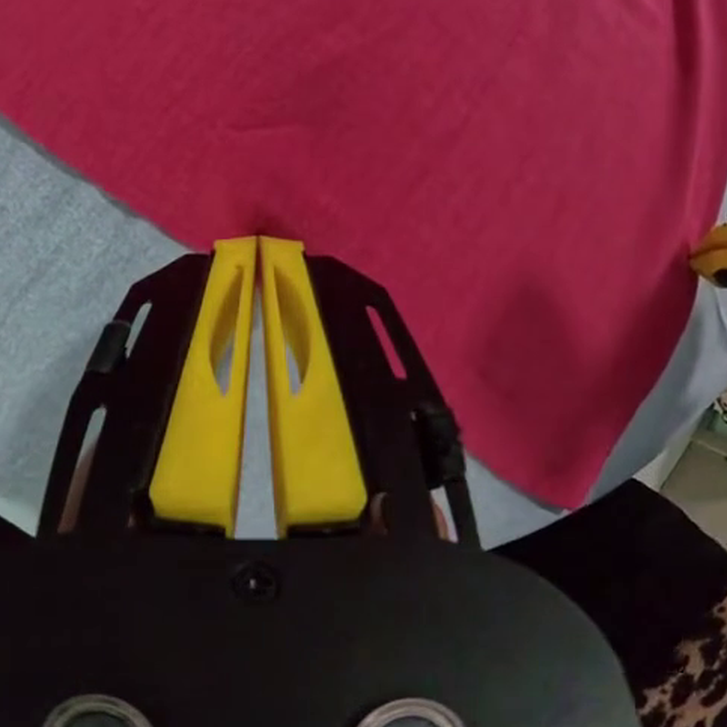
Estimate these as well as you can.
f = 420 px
camera-to-surface at (139, 211) distance: 13.7 cm
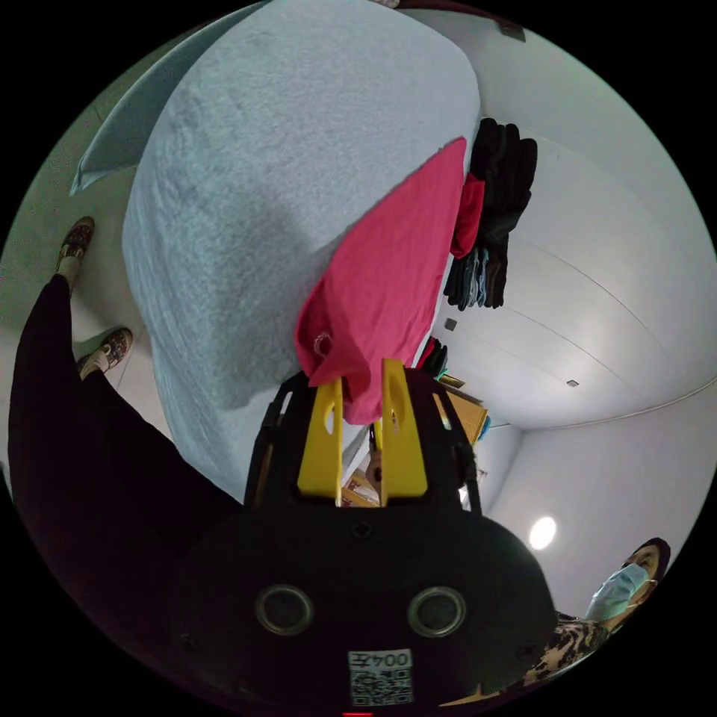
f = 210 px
camera-to-surface at (414, 340) distance: 49.5 cm
